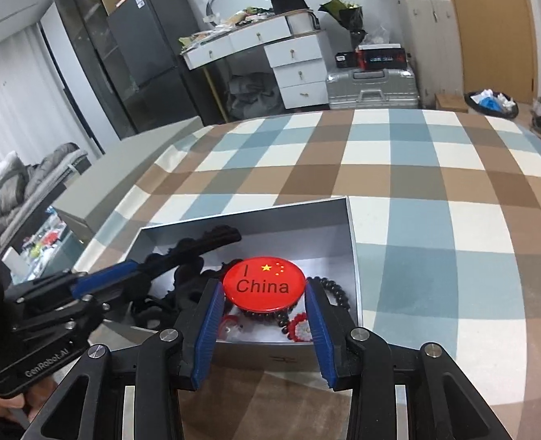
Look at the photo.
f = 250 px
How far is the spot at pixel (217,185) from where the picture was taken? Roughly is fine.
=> That's 36 cm.
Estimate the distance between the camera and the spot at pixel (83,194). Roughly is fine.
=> 46 cm, roughly.
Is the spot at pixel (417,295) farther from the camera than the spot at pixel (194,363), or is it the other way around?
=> That's the spot at pixel (417,295).
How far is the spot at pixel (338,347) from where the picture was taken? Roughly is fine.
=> I'd say 7 cm.
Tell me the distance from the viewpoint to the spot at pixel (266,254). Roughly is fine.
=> Close to 20 cm.
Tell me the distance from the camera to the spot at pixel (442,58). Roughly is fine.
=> The depth is 90 cm.
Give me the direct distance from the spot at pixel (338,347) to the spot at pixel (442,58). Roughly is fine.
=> They're about 152 cm apart.
